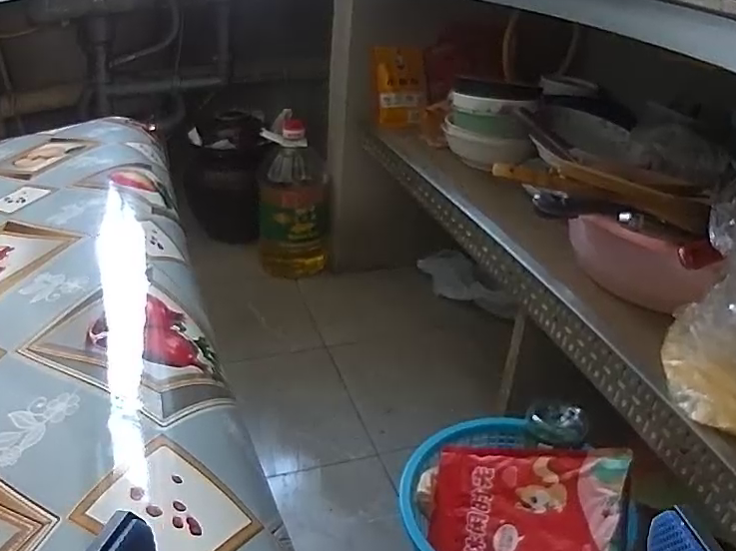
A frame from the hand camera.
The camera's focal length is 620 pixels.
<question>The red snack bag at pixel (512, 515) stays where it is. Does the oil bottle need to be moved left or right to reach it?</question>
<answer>Right</answer>
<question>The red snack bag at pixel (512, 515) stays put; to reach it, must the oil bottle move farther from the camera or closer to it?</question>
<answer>Closer</answer>
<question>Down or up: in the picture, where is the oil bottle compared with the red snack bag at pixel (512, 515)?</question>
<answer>Up</answer>
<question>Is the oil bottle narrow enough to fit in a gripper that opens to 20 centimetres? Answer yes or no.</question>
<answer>Yes</answer>
